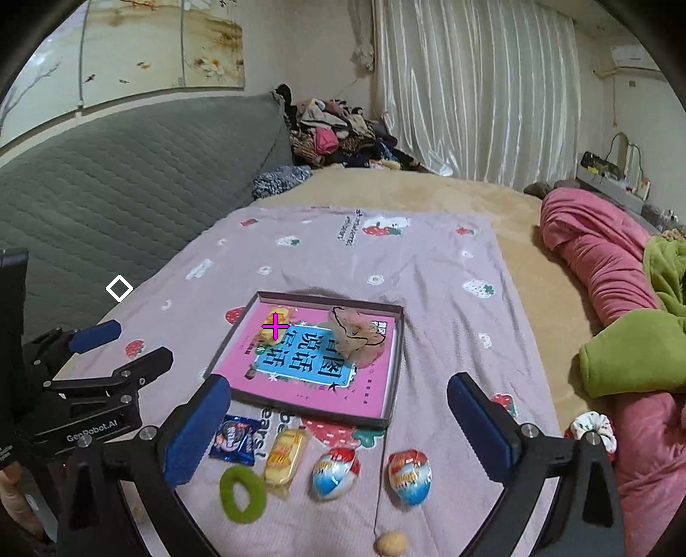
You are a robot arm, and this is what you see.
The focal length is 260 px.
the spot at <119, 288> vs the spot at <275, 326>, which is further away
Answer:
the spot at <119, 288>
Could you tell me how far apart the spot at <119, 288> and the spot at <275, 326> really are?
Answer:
58.1 centimeters
